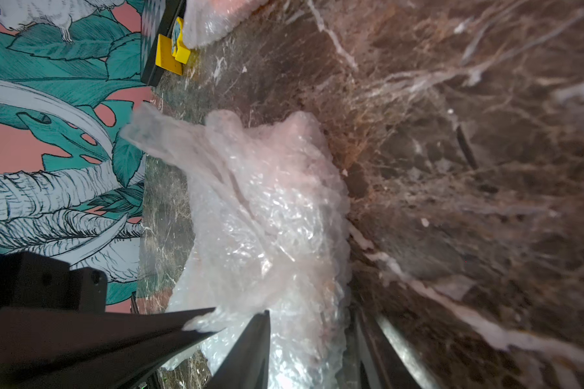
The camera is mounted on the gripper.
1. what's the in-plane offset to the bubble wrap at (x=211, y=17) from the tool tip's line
Left 8.7 cm, up 13.6 cm
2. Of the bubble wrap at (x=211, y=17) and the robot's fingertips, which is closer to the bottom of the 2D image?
The robot's fingertips
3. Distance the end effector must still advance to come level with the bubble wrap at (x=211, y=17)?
Roughly 17.5 cm
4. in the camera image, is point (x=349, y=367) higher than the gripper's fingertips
No
